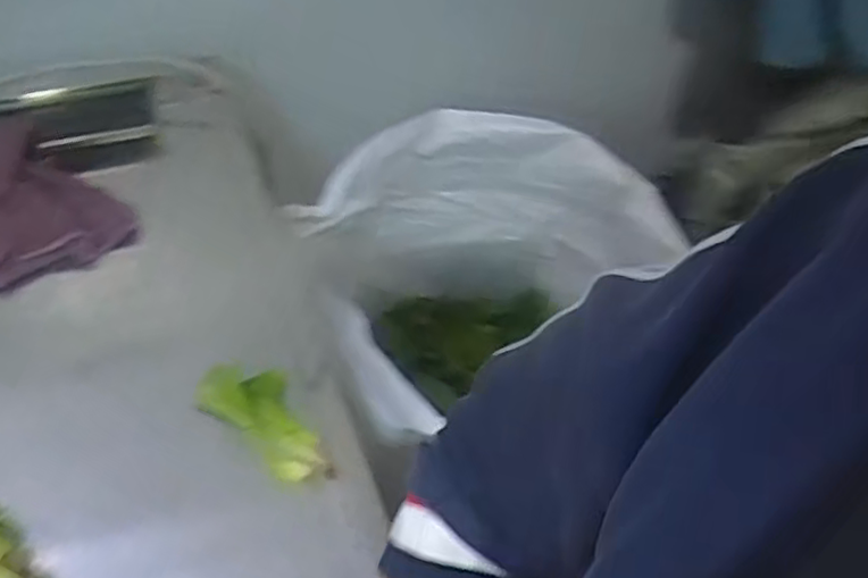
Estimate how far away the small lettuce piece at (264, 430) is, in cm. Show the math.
Opposite edges: (211, 368), (332, 475)
Real size ≈ 11.1 cm
Size in pixels = sqrt((332 - 211)^2 + (475 - 368)^2) = 162 px
Focal length ≈ 750 px
Depth = focal length * real size / size in pixels = 750 * 11.1 / 162 = 51.4 cm
